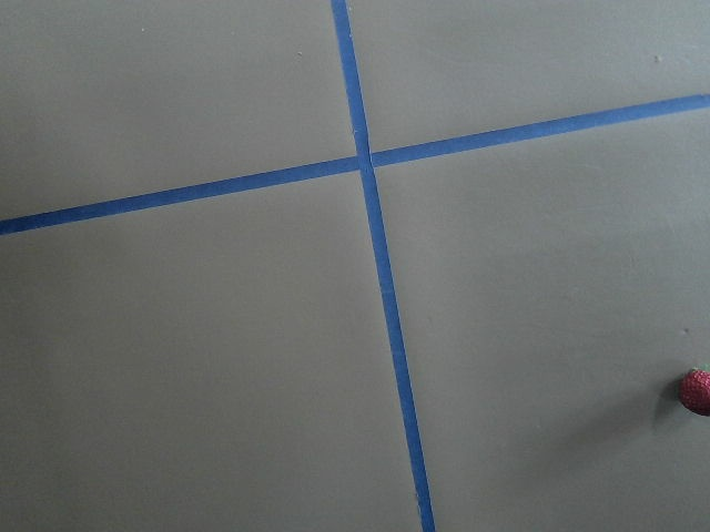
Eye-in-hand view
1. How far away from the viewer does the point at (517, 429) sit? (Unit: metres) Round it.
0.38 m
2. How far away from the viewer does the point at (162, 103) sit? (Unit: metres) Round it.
0.35 m
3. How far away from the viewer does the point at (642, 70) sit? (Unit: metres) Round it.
0.35 m
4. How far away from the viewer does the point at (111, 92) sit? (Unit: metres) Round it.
0.35 m
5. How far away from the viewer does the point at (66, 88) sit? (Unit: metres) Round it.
0.35 m
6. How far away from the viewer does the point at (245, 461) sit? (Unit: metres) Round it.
0.38 m
